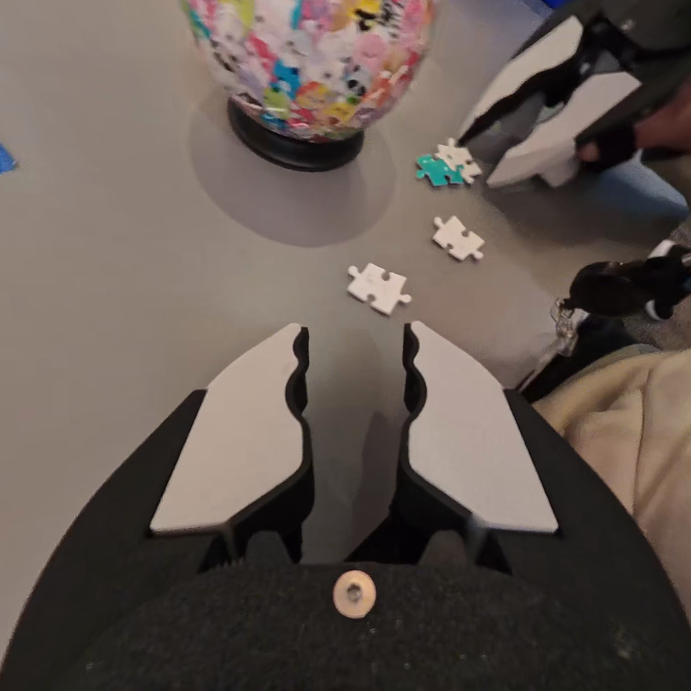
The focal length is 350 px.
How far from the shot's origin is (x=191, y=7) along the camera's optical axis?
156 millimetres

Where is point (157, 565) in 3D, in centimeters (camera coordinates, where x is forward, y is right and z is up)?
(5.6, -3.0, -3.5)

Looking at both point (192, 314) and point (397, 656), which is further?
point (192, 314)

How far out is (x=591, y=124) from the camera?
0.21 m

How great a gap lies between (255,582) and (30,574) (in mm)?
142

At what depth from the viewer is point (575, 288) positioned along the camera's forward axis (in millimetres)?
153

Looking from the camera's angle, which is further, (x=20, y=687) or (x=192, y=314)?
(x=192, y=314)

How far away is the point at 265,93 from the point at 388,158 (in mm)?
107

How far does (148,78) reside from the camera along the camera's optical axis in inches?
8.95

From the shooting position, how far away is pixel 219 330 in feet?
0.59

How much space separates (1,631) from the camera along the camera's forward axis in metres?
0.12

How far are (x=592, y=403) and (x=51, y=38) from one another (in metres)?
0.40

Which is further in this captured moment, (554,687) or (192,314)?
(192,314)

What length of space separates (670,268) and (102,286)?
0.24 m

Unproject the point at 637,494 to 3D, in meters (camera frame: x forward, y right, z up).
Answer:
(0.179, 0.157, -0.080)

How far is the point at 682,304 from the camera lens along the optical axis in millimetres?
1250

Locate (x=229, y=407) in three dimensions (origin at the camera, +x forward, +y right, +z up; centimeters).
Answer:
(8.8, -2.9, -1.6)

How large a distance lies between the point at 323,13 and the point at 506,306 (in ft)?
0.58

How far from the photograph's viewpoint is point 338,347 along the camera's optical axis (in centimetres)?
19.0

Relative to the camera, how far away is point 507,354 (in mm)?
211

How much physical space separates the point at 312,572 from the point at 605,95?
0.958ft
